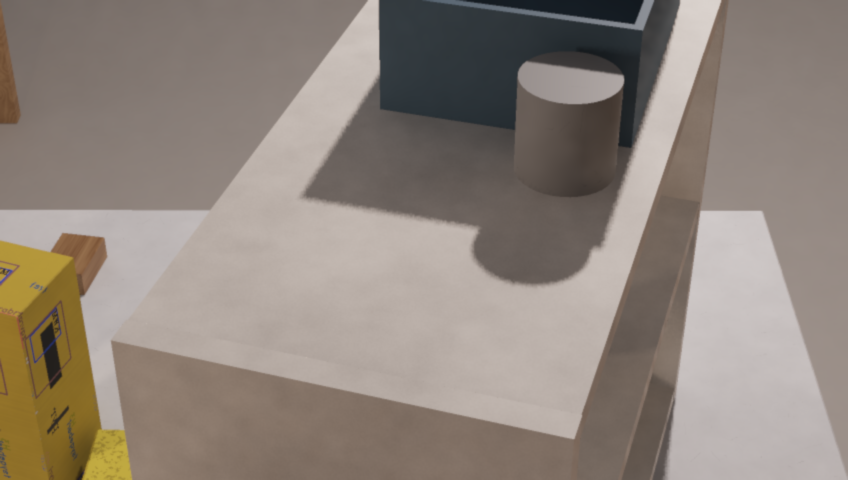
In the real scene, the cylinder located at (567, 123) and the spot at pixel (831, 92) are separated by 2.5 metres, point to point.
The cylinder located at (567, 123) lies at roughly 0.8 metres from the camera.
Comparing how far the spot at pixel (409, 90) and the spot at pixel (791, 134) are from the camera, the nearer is the spot at pixel (409, 90).
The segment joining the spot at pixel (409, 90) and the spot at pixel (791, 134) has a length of 2.3 metres.
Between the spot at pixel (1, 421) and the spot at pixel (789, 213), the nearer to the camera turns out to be the spot at pixel (1, 421).
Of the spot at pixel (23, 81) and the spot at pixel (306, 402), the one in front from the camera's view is the spot at pixel (306, 402).
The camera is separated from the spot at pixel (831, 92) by 3.2 metres.
